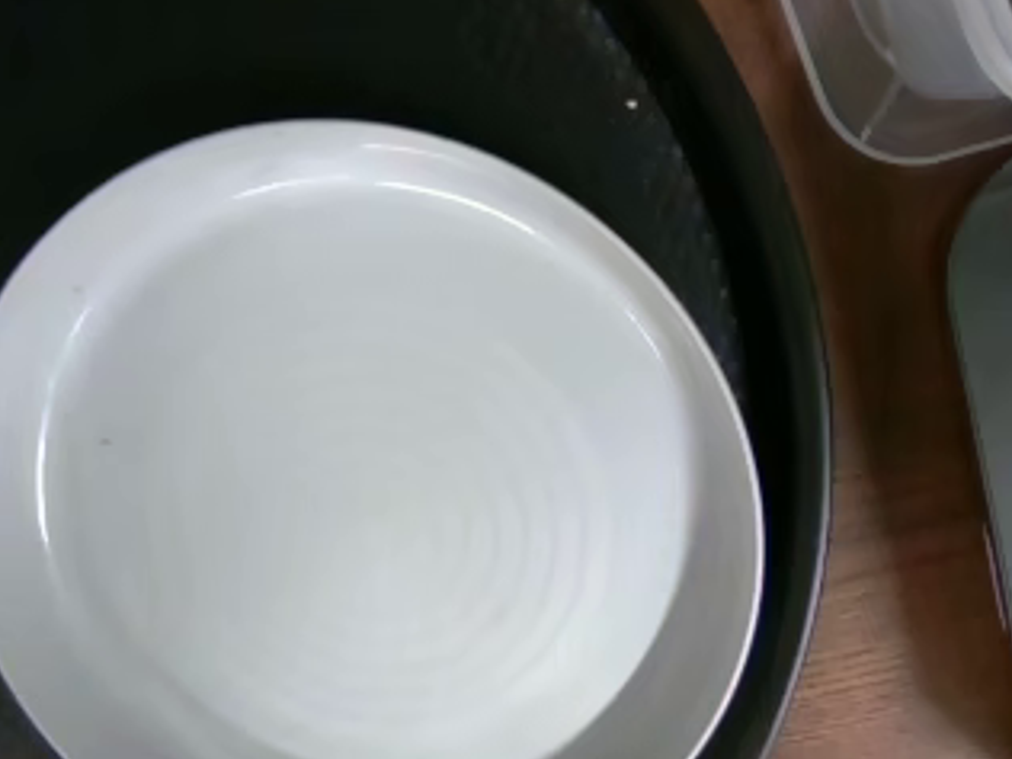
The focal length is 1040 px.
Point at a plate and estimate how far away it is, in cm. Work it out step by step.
Pixel: (360, 520)
Edges: (14, 278), (699, 741)
Apparent span = sqrt((699 - 14)^2 + (741 - 278)^2) = 827 px
Actual span: about 18.4 cm
Distance from the camera = focal length * actual span / apparent span = 1040 * 18.4 / 827 = 23.1 cm
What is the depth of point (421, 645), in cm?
26.2
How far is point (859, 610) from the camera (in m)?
0.263
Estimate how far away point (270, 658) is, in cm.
26.4
